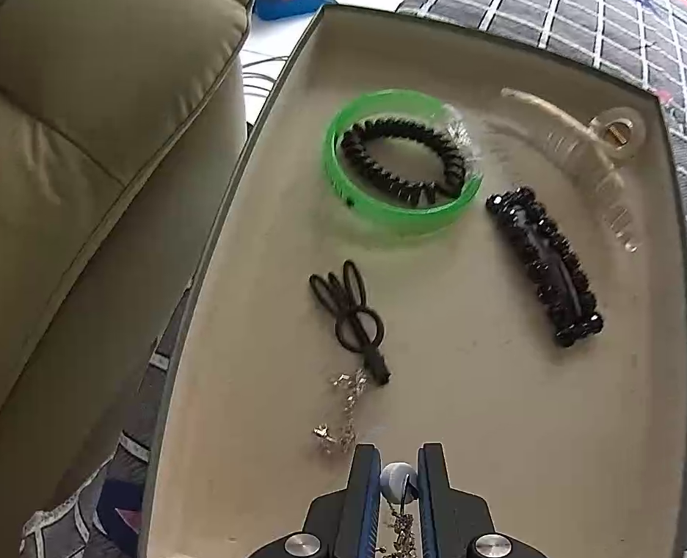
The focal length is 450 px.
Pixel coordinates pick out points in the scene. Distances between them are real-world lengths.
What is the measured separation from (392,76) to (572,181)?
0.12 m

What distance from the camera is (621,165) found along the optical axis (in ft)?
0.72

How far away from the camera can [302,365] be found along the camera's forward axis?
18.4 centimetres

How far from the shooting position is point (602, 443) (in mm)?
171

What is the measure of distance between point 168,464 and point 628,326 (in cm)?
21.7

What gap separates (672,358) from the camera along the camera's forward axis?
170 mm

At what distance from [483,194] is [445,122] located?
41 mm

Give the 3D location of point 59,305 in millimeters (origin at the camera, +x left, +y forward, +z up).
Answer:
(296, 404, -16)

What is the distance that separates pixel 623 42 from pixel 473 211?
25.7 centimetres

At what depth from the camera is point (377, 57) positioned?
0.25 metres

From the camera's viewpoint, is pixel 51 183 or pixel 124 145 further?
pixel 124 145

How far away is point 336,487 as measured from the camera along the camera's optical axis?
165mm

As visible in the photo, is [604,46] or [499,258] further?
[604,46]

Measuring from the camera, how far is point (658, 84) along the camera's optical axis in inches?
10.83

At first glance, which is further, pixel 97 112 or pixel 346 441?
pixel 97 112

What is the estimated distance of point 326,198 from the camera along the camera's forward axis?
21.5 centimetres

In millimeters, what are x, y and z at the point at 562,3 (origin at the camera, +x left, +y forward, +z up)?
(-178, 309, 250)

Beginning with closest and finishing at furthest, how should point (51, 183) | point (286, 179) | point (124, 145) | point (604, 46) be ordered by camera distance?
point (286, 179) < point (604, 46) < point (51, 183) < point (124, 145)

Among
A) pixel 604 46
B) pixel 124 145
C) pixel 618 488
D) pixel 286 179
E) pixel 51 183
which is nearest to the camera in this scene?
pixel 618 488

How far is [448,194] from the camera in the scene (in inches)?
8.06

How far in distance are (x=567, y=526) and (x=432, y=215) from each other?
0.496ft

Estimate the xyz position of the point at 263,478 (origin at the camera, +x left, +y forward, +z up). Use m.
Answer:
(0.033, 0.166, -0.078)

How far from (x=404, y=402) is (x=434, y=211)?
8.3 cm
